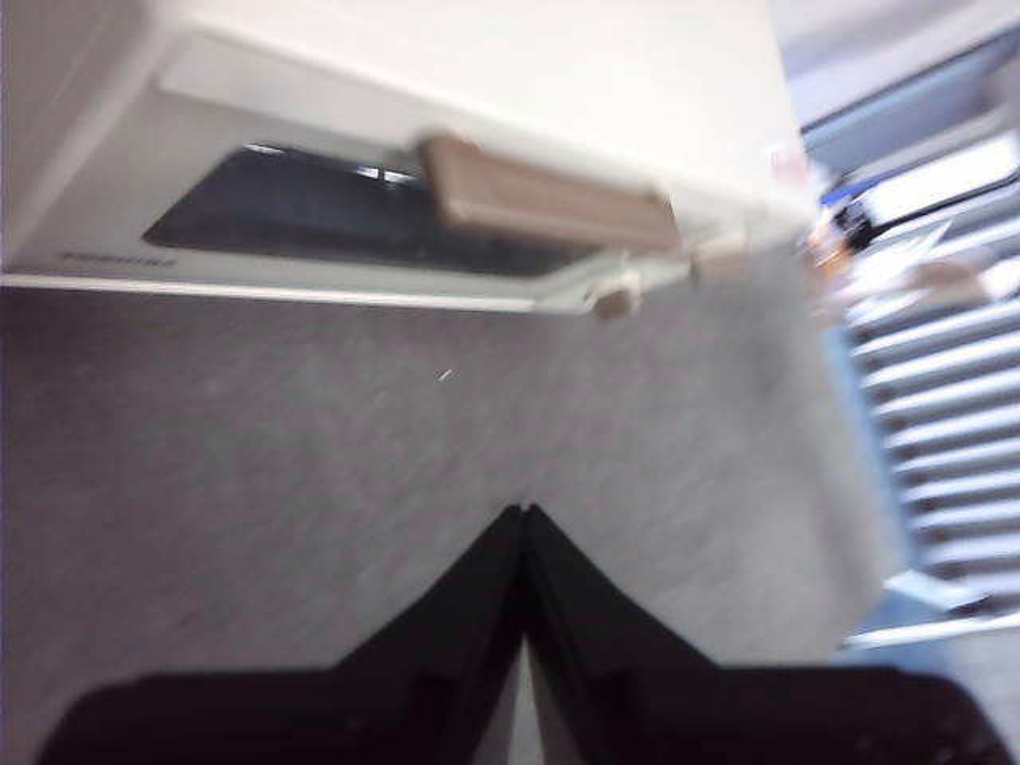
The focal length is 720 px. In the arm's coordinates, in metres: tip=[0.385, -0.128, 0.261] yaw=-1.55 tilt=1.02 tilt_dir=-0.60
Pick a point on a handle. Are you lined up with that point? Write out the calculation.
Handle: pixel (545, 198)
Where the gripper would land if it went straight down: (102, 640)
Offset right in the image ≈ 0.059 m
Offset up in the image ≈ 0.135 m
Image right, in the arm's axes = (cos(yaw), sin(yaw)) = (cos(-1.55), sin(-1.55)) = (0.021, -1.000)
Image up, in the arm's axes = (-sin(yaw), cos(yaw)) = (1.000, 0.021)
Move = offset right * image right + offset up * image up = 0.059 * (0.021, -1.000) + 0.135 * (1.000, 0.021) = (0.136, -0.056) m
Target = tip + move = (0.385, -0.128) + (0.136, -0.056) = (0.521, -0.184) m
Length of the move = sqrt(0.136^2 + (-0.056)^2) = 0.147 m
Lined up (within 0.02 m)? 0.147 >= 0.02, so no
